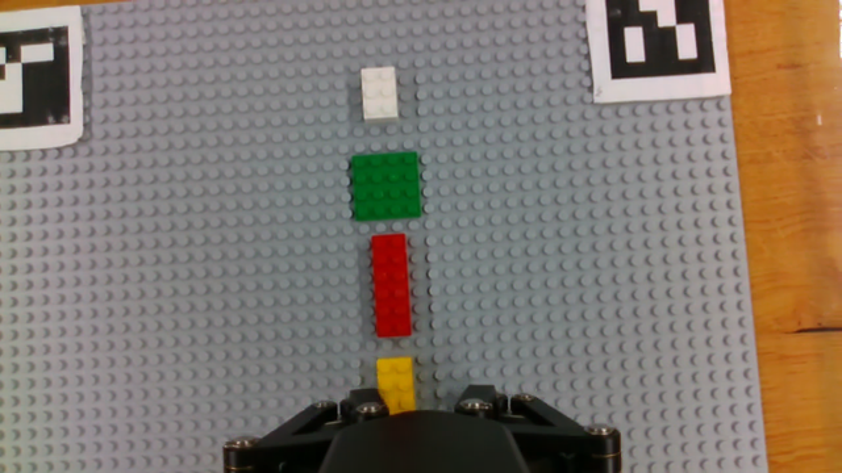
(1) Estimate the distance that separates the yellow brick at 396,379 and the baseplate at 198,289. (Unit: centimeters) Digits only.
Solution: 10.4
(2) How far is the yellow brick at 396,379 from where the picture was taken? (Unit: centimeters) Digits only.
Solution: 27.2
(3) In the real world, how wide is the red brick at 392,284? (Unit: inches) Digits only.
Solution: 0.6
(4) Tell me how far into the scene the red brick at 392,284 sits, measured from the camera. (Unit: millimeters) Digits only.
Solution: 274
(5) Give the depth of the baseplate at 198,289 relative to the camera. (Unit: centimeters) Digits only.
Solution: 28.4
